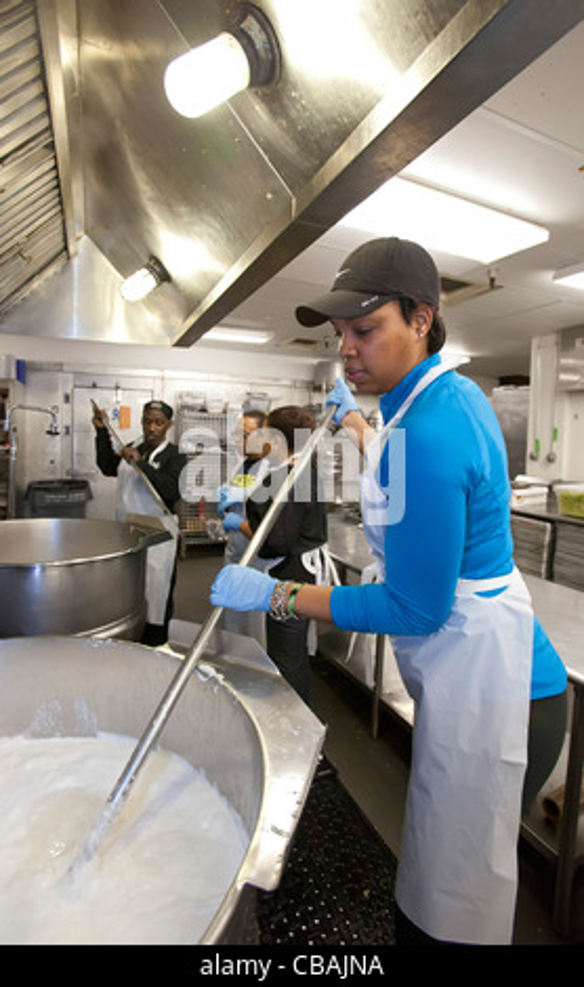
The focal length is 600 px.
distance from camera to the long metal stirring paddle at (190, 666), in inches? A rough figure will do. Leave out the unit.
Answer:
41
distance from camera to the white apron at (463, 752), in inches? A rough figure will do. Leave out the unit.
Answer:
43
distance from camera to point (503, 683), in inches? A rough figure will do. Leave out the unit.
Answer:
43
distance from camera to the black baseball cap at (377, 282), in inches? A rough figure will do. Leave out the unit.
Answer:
39
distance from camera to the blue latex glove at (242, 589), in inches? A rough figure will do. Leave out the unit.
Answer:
48
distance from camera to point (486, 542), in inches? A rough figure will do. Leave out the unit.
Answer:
43
